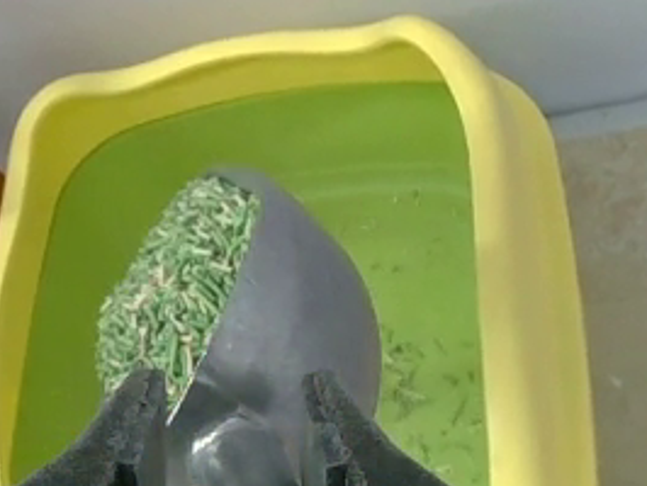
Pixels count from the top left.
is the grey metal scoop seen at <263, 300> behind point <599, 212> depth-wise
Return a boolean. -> False
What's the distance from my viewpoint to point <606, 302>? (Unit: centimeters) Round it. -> Approximately 50 cm.
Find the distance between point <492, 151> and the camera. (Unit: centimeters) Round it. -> I'd estimate 40 cm.
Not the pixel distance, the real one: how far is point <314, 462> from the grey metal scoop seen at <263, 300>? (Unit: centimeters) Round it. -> About 5 cm.
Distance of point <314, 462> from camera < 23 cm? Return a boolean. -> True
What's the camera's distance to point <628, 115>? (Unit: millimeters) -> The depth is 548 mm.
